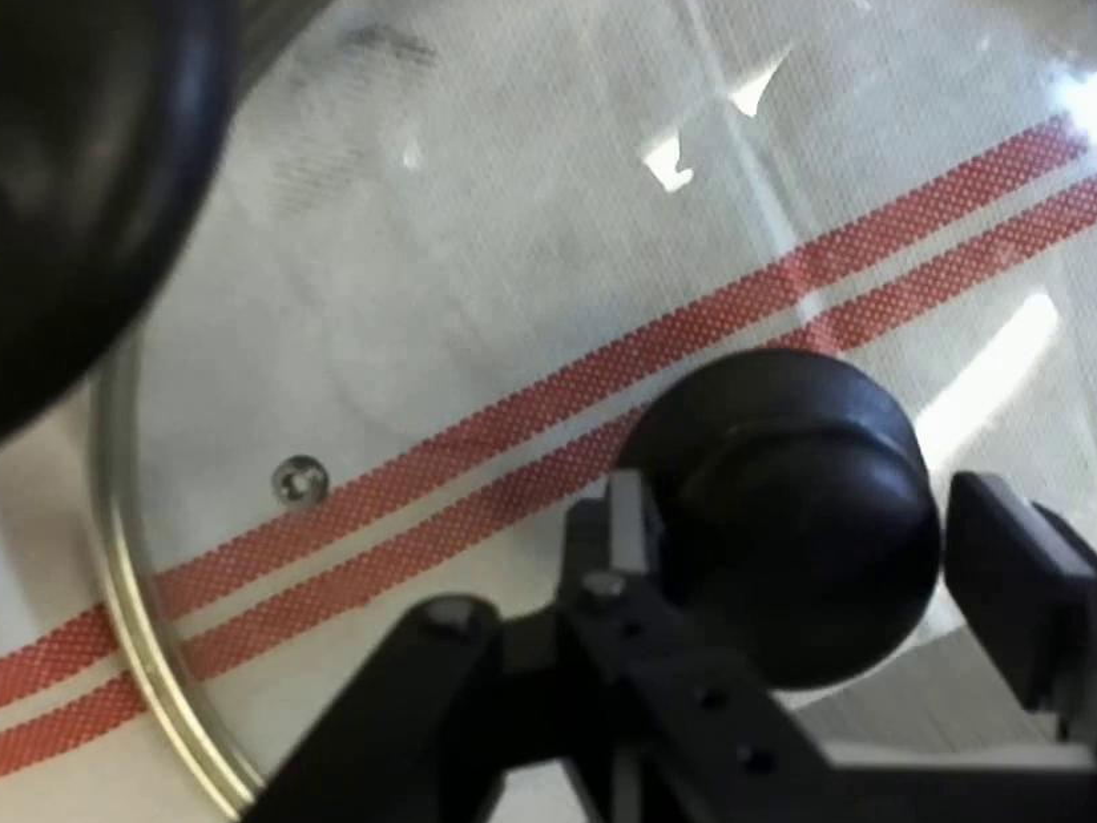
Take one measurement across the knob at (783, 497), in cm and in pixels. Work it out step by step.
Real span: about 5.8 cm
Edges: (731, 355), (850, 678)
Span in pixels = sqrt((850 - 731)^2 + (678 - 355)^2) = 344 px
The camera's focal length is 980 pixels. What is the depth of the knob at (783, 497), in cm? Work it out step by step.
Distance from the camera = focal length * real span / span in pixels = 980 * 5.8 / 344 = 16.5 cm
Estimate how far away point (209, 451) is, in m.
0.192
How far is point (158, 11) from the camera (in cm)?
8.0
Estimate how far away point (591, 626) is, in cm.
11.7
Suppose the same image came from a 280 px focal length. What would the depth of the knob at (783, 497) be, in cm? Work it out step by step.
Distance from the camera = focal length * real span / span in pixels = 280 * 5.8 / 344 = 4.7 cm
